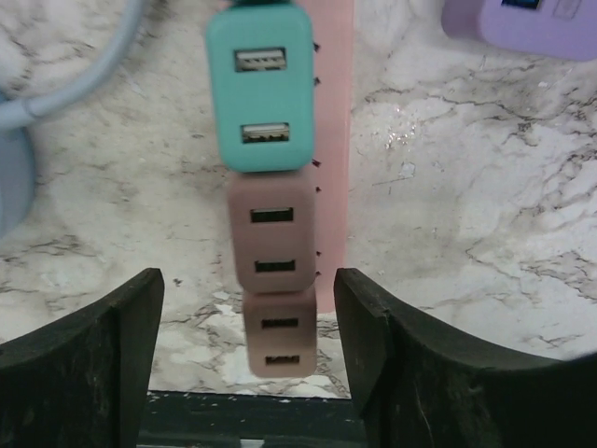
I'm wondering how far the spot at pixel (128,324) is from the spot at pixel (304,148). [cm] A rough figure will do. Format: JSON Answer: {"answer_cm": 7}
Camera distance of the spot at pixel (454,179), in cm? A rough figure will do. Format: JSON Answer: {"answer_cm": 20}
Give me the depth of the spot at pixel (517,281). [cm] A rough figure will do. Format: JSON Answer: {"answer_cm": 23}
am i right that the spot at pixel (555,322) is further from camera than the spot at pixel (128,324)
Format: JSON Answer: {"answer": true}
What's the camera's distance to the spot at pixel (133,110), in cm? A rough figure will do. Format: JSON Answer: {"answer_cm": 17}
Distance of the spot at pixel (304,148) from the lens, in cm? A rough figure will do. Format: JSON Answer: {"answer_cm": 11}
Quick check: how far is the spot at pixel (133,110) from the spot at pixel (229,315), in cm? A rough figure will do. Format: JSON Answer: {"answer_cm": 12}
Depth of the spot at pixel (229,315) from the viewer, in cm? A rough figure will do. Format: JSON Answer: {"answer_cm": 23}
